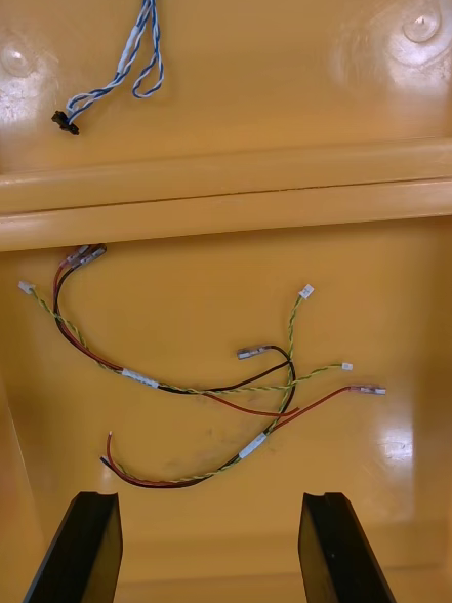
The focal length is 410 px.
Comparing the spot at 71,177 with the spot at 7,166, the nearer to the camera is the spot at 71,177.
The depth offset of the spot at 34,293 relative to the spot at 451,181 is 6.9 cm.
Comparing the spot at 247,30 and the spot at 244,534, the more distant object is the spot at 244,534.
The direct distance between the spot at 7,166 and the spot at 244,534 works out to 29.1 cm.
